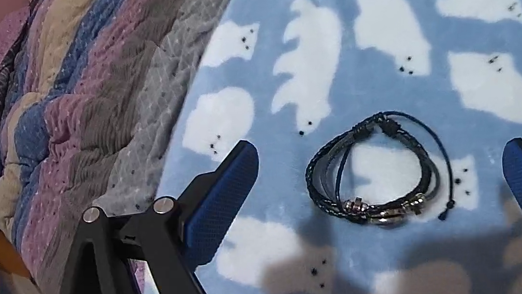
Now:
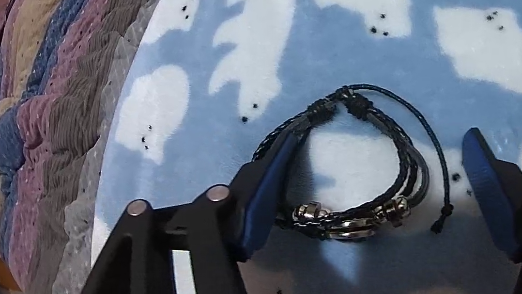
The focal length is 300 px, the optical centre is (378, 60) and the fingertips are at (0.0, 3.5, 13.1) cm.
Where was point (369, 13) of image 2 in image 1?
[398, 55]
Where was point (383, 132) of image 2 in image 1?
[408, 147]
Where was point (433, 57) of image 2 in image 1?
[446, 91]
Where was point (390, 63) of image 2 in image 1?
[413, 95]
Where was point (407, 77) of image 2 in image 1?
[426, 106]
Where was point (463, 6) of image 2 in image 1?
[471, 51]
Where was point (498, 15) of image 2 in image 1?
[498, 59]
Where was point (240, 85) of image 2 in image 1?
[297, 107]
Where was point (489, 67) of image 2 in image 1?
[487, 100]
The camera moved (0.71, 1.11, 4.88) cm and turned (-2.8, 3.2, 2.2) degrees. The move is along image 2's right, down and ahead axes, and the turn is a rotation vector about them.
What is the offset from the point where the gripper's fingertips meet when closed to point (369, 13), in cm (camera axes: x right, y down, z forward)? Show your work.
In image 1: (398, 55)
Lens distortion: small
Corrected for the turn = (398, 55) rotated by (2.8, -3.2, -2.2) degrees = (381, 40)
Shift in y = 40 - 13 = 27 px
Pixels from centre = 40 - 60 = -20 px
Depth = (focal length * move down - pixels from centre * move ahead) / shift = (300 * 1.11 - (-20) * 4.88) / 27 = (333 - (-97.6)) / 27 = 430.6 / 27 = 15.9 cm
Right of the camera = (x - centre x) * depth / focal length = (369 - 378) * 15.9 / 300 = -0.5 cm
Down from the camera = (y - centre y) * depth / focal length = (13 - 60) * 15.9 / 300 = -2.5 cm
Offset = (right, down, depth) - fingertips = (-0.5, -2.5, 15.9) - (0.0, 3.5, 13.1) = (-0.5, -6.0, 2.8) cm
Between the fingers? no
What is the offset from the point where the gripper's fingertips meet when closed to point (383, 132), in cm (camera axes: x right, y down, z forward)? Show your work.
In image 1: (408, 147)
Lens distortion: too large to triangulate
Depth: about 12.6 cm
Right of the camera = (x - centre x) * depth / focal length = (383 - 378) * 12.6 / 300 = 0.2 cm
Down from the camera = (y - centre y) * depth / focal length = (132 - 60) * 12.6 / 300 = 3.0 cm
Offset = (right, down, depth) - fingertips = (0.2, 3.0, 12.6) - (0.0, 3.5, 13.1) = (0.2, -0.5, -0.5) cm
Between the fingers? yes
